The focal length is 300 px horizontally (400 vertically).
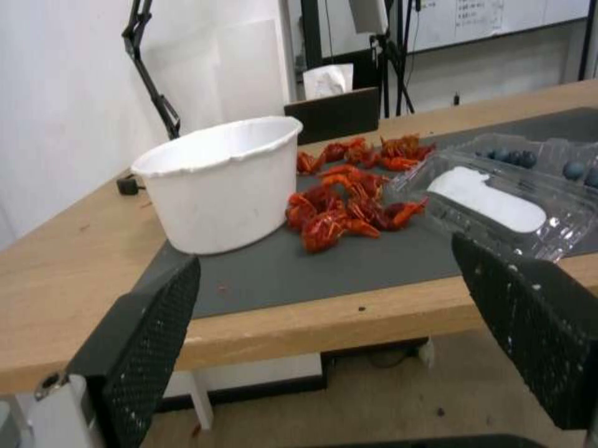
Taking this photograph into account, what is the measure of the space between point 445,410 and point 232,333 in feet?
3.407

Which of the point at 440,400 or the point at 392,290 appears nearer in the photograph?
the point at 392,290

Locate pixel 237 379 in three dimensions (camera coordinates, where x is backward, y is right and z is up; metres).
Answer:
(-1.181, -0.242, -0.451)

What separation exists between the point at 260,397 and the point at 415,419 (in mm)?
575

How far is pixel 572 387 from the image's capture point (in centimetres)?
6.7

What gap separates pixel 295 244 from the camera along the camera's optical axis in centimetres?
36.1

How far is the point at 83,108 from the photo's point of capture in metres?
0.833

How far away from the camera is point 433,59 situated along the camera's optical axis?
106.47 inches

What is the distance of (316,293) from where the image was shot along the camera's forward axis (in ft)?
0.928

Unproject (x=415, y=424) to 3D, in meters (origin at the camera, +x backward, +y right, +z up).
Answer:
(-1.014, 0.391, -0.502)

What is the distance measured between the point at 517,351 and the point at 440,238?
0.250 m

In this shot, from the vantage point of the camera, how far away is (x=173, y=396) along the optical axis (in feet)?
3.907

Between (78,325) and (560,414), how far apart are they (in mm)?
382

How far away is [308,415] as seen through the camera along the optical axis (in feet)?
3.617

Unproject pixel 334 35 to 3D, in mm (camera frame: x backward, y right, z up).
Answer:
(-2564, 297, 1222)

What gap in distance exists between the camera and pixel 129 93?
825 mm

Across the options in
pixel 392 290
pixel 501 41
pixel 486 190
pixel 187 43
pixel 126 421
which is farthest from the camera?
pixel 501 41

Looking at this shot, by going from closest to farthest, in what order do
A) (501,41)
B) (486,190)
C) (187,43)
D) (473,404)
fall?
1. (486,190)
2. (187,43)
3. (473,404)
4. (501,41)

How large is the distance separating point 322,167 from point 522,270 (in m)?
0.502

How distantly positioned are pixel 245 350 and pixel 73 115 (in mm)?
885

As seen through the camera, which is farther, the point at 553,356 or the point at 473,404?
the point at 473,404

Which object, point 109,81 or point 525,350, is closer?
point 525,350

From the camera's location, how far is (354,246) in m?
0.336
